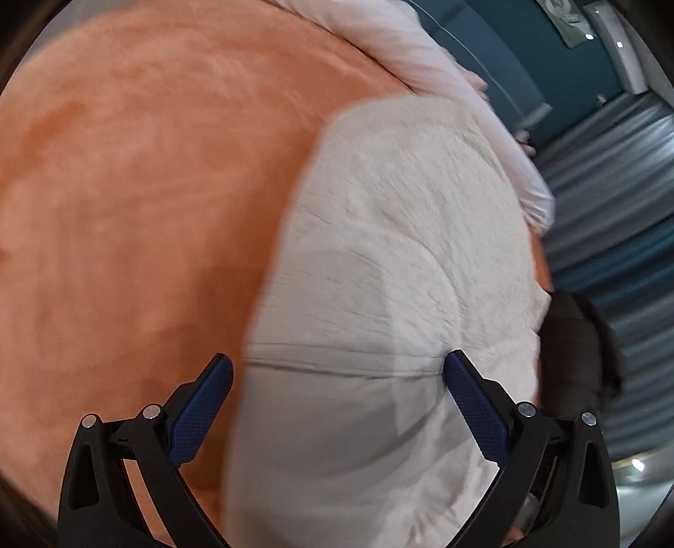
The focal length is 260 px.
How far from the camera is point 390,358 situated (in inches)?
3.70

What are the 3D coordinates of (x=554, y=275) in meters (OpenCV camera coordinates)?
(1.362, -0.057, 1.233)

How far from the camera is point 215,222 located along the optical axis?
0.552 ft

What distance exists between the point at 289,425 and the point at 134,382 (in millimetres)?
97

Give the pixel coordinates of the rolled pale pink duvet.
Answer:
[426, 55]

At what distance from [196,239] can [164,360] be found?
0.082 metres

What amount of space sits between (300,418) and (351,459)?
0.025m

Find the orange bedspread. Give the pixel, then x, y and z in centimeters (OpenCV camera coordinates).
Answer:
(139, 202), at (-13.9, -5.7, 13.7)

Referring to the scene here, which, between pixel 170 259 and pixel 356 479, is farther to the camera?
pixel 170 259

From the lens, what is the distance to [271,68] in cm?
27.9

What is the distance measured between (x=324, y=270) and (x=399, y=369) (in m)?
0.052

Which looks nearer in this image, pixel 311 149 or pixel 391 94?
pixel 311 149

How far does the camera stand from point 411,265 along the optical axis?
11.3 centimetres

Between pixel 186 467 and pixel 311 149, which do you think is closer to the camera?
pixel 186 467

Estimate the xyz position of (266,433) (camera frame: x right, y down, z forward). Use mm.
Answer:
(-28, 58, 87)

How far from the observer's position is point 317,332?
0.099 metres

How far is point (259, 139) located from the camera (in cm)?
21.9

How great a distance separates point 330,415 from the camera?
0.088m

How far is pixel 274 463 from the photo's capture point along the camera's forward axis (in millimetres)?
83
